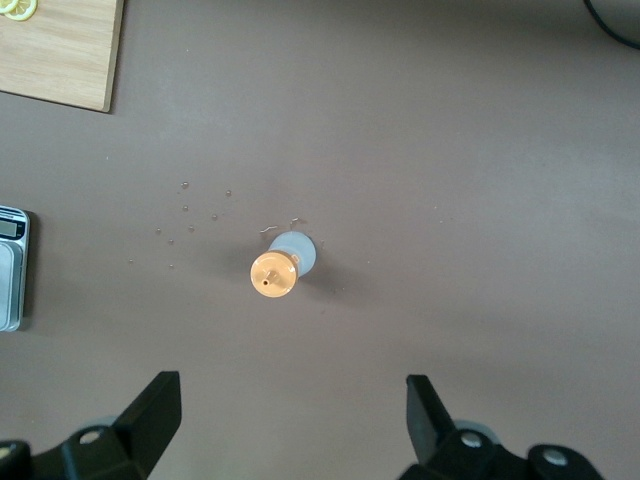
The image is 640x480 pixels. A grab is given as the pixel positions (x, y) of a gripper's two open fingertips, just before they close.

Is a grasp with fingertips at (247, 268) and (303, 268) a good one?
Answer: Yes

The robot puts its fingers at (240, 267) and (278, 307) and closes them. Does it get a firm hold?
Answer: No

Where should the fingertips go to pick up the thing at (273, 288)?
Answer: [[250, 252], [297, 294]]

